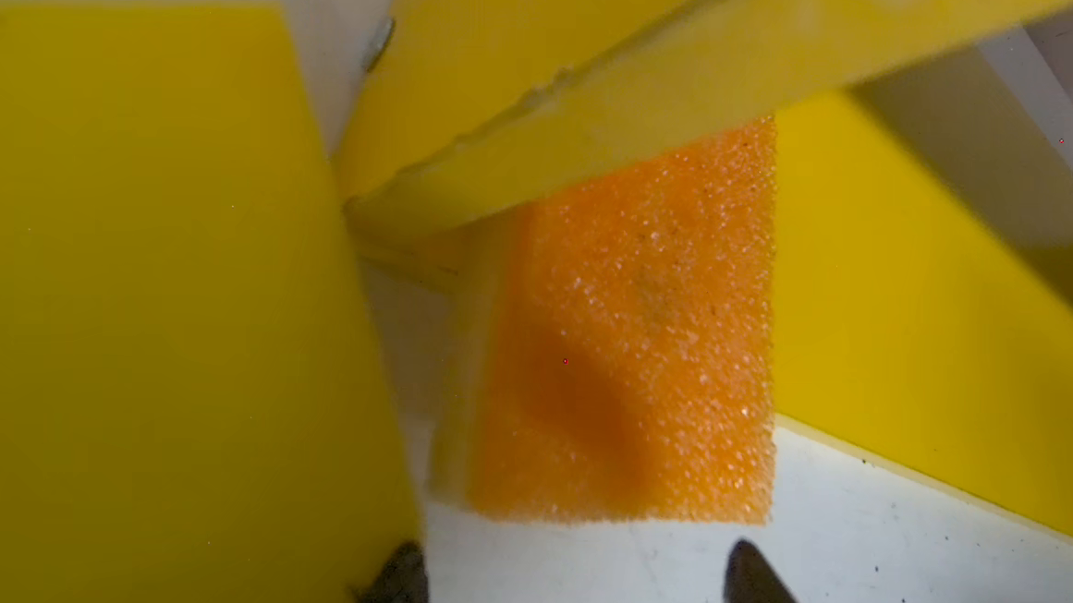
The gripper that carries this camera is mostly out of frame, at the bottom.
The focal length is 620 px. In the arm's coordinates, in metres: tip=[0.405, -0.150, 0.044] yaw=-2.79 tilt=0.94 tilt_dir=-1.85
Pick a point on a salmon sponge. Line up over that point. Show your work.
Salmon sponge: pixel (609, 415)
Going straight down, the gripper lands at: (454, 533)
Offset right in the picture ~ 0.011 m
Offset up in the picture ~ 0.021 m
Picture right, in the arm's axes = (cos(yaw), sin(yaw)) = (cos(-2.79), sin(-2.79)) = (-0.939, -0.344)
Picture up, in the arm's axes = (-sin(yaw), cos(yaw)) = (0.344, -0.939)
Move = offset right * picture right + offset up * picture up = 0.011 * (-0.939, -0.344) + 0.021 * (0.344, -0.939) = (-0.003, -0.024) m
Target = tip + move = (0.405, -0.150) + (-0.003, -0.024) = (0.402, -0.174) m
Length of the move = sqrt((-0.003)**2 + (-0.024)**2) = 0.024 m
Lined up before moving (within 0.02 m)? 0.024 >= 0.02, so no
